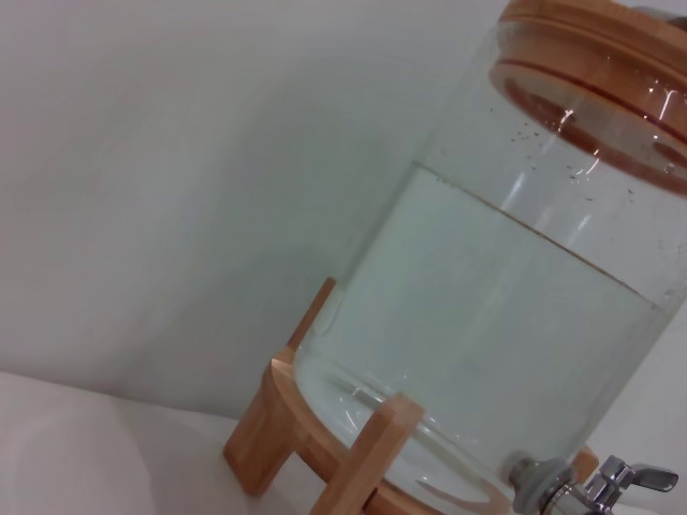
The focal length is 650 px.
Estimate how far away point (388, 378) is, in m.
0.31
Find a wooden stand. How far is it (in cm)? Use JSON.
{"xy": [277, 428], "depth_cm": 30.2}
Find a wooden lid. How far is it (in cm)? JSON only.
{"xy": [595, 69], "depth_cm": 26.1}
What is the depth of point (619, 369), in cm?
29.1
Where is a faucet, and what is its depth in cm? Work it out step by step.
Pixel: (547, 488)
Opposite edges: (512, 485), (674, 485)
Apparent size = 674 - 512 = 162 px
Actual size: about 7.2 cm
Depth = focal length * actual size / apparent size = 650 * 7.2 / 162 = 28.9 cm
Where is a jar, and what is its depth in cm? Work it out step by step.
Pixel: (516, 281)
Opposite edges: (406, 177), (661, 332)
Apparent size = sqrt((661 - 406)^2 + (332 - 177)^2) = 298 px
Actual size: about 13.3 cm
Depth = focal length * actual size / apparent size = 650 * 13.3 / 298 = 29.0 cm
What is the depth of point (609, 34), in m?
0.26
